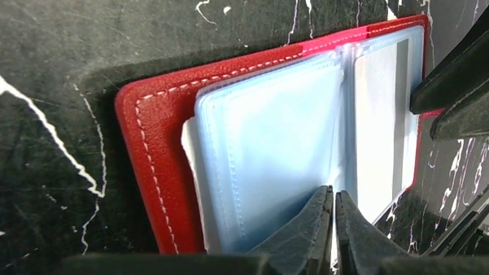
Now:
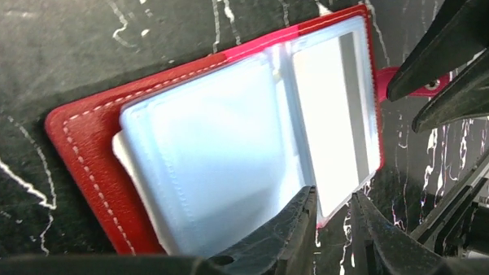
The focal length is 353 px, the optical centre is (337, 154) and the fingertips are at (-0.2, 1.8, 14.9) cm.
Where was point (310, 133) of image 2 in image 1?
[358, 143]
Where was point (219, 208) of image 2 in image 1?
[267, 214]
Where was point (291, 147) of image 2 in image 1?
[340, 155]
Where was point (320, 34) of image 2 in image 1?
[384, 39]
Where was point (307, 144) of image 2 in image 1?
[355, 154]
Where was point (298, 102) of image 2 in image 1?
[353, 109]
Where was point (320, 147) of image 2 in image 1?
[364, 158]
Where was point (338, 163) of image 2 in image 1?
[377, 175]
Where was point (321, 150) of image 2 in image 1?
[365, 160]
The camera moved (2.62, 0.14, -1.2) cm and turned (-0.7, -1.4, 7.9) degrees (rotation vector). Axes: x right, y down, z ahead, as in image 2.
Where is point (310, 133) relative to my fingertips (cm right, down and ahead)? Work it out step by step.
In image 1: (358, 143)
Lens distortion: small
With the camera's turn undone = (358, 143) rotated by (0.7, 1.4, -7.9) degrees = (365, 135)
Parallax in x = 365 - 310 = 55 px
Pixels from centre = 365 - 337 = 28 px
Depth = (focal length * move right - pixels from centre * move ahead) / parallax = (353 * 2.62 - 28 * (-1.2)) / 55 = (924.86 - (-33.6)) / 55 = 958.46 / 55 = 17.4 cm
Right of the camera = (x - centre x) * depth / focal length = (310 - 337) * 17.4 / 353 = -1.3 cm
Down from the camera = (y - centre y) * depth / focal length = (133 - 154) * 17.4 / 353 = -1.0 cm
Offset = (right, down, depth) - fingertips = (-1.3, -1.0, 17.4) - (-0.2, 1.8, 14.9) = (-1.1, -2.8, 2.5) cm
If I closed now, would that point be between the fingertips? no
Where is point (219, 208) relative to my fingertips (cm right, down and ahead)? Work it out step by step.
In image 1: (267, 214)
Lens distortion: small
With the camera's turn undone = (267, 214) rotated by (0.7, 1.4, -7.9) degrees = (285, 218)
Parallax in x = 285 - 219 = 66 px
Pixels from centre = 285 - 337 = -52 px
Depth = (focal length * move right - pixels from centre * move ahead) / parallax = (353 * 2.62 - (-52) * (-1.2)) / 66 = (924.86 - 62.4) / 66 = 862.46 / 66 = 13.1 cm
Right of the camera = (x - centre x) * depth / focal length = (219 - 337) * 13.1 / 353 = -4.4 cm
Down from the camera = (y - centre y) * depth / focal length = (208 - 154) * 13.1 / 353 = 2.0 cm
Offset = (right, down, depth) - fingertips = (-4.4, 2.0, 13.1) - (-0.2, 1.8, 14.9) = (-4.2, 0.2, -1.8) cm
If I closed now, would that point be between the fingertips? maybe
